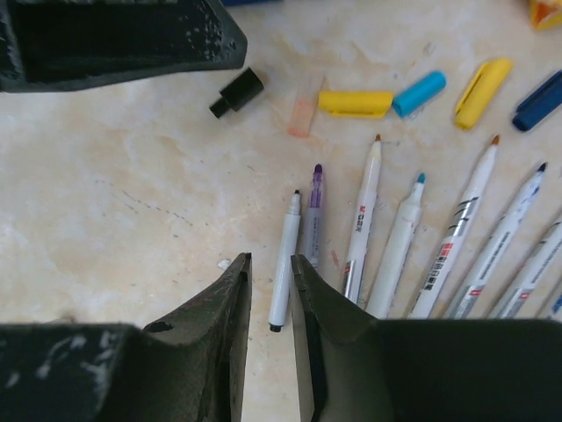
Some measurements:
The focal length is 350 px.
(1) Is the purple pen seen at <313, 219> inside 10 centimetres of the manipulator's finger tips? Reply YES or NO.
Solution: YES
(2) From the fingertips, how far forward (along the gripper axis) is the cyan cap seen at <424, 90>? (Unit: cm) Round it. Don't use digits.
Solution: Ten centimetres
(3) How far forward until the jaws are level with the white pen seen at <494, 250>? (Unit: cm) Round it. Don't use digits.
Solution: Three centimetres
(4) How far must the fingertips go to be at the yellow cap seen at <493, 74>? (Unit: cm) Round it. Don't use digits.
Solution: Sixteen centimetres
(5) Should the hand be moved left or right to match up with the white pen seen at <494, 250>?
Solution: Right
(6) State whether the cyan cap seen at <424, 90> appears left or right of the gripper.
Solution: Right
